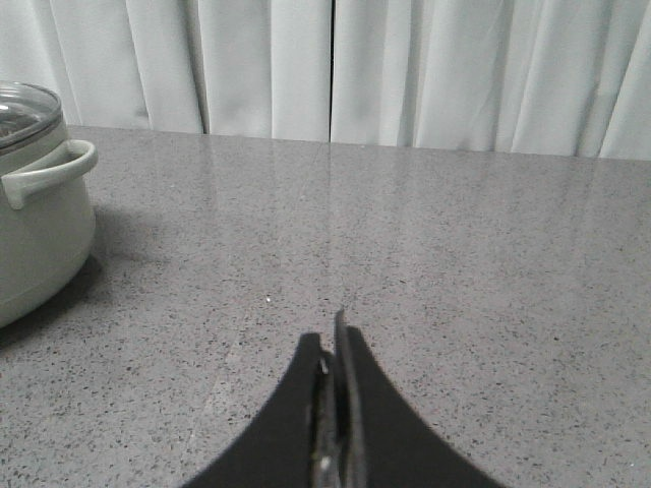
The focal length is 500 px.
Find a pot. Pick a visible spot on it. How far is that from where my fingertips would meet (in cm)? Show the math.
Where the fingertips would meet: pixel (335, 369), depth ≈ 11.7 cm
Pot: pixel (32, 244), depth ≈ 35.5 cm
Ahead = object depth - fingertip depth = 35.5 - 11.7 = 23.8 cm
Right of the fingertips ≈ -20.7 cm
Down from the fingertips ≈ -2.3 cm
Straight-line distance = √(ahead² + right² + down²) = √(23.8² + (-20.7)² + (-2.3)²) = 31.6 cm
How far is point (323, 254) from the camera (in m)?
0.478
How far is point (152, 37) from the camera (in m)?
0.722
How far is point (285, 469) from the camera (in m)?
0.065
